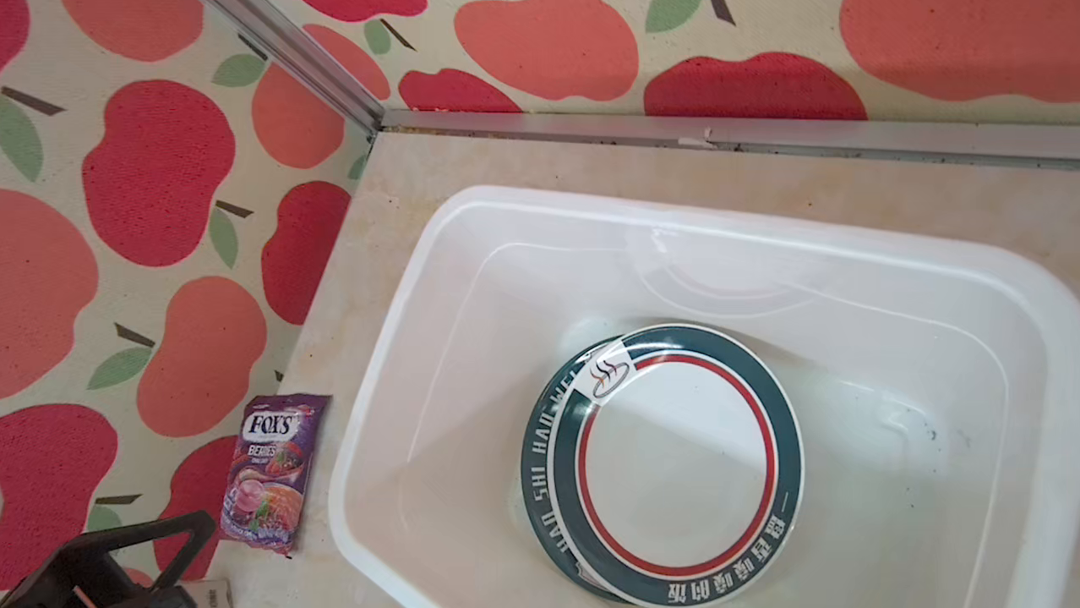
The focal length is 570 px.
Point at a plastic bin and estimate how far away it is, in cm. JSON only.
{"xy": [927, 347], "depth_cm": 28.8}
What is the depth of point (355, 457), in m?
0.36
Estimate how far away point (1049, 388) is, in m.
0.19
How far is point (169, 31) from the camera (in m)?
0.59
